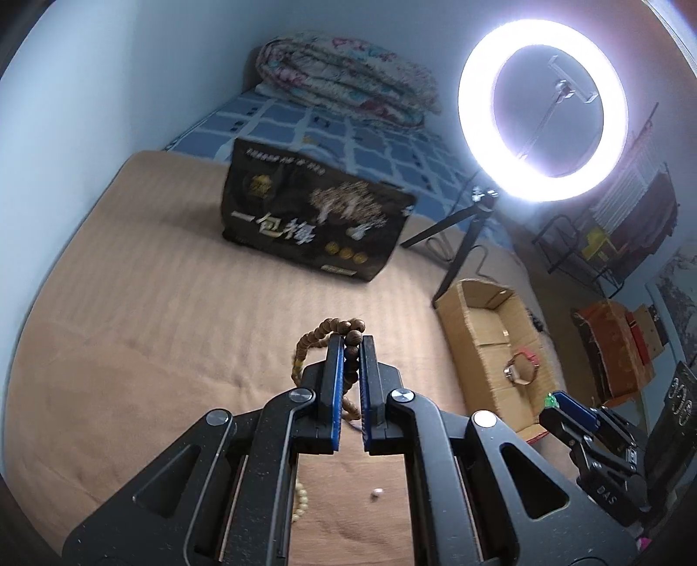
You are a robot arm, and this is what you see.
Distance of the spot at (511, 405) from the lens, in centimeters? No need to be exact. 33 cm
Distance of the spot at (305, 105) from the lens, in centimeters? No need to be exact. 87 cm
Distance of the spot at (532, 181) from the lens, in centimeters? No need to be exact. 29 cm
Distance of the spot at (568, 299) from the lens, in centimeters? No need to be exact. 147 cm
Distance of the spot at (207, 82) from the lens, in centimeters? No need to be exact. 52 cm
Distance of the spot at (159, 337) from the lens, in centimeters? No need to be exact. 23 cm
